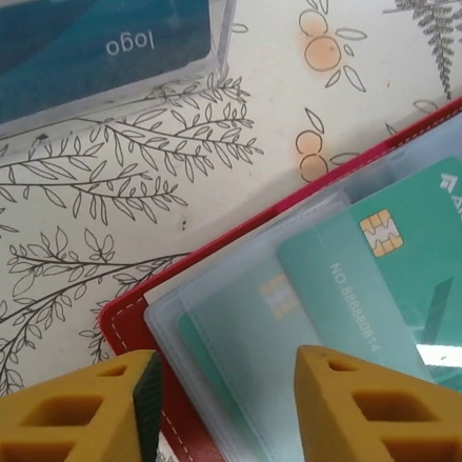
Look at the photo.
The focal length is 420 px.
What's the z-distance of the red cover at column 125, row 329 from the camera?
A. 19.7cm
B. 10.7cm
=> B.
From the wrist camera view, is the wallet on the gripper's left side?
A. Yes
B. No
=> B.
Tool tip moves 1.3cm along its heading. Still short of the wallet afterwards?
A. No
B. Yes
=> B.
What's the sideways correction so the jaws line up with the red cover?
A. 2.6cm to the left
B. 2.6cm to the right
=> A.
